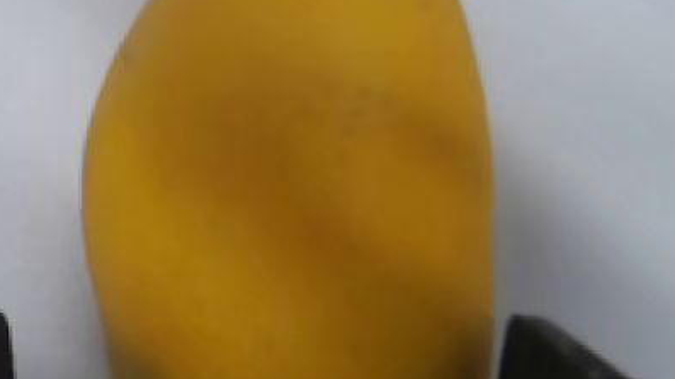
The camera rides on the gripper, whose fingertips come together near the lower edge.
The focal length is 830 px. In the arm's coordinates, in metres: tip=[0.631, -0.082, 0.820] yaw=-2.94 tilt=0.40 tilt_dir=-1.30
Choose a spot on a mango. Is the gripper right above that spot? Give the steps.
Mango: pixel (277, 347)
Where the gripper would land: (250, 371)
Error right in the image ≈ 0.003 m
Error up in the image ≈ 0.005 m
Image right, in the arm's axes = (cos(yaw), sin(yaw)) = (cos(-2.94), sin(-2.94)) = (-0.980, -0.200)
Image up, in the arm's axes = (-sin(yaw), cos(yaw)) = (0.200, -0.980)
Move = error right × image right + error up × image up = 0.003 × (-0.980, -0.200) + 0.005 × (0.200, -0.980) = (-0.002, -0.005) m
Target = tip + move = (0.631, -0.082) + (-0.002, -0.005) = (0.629, -0.087) m
Distance to move = √((-0.002)² + (-0.005)²) = 0.005 m
Lined up (within 0.02 m)? 0.005 < 0.02, so yes
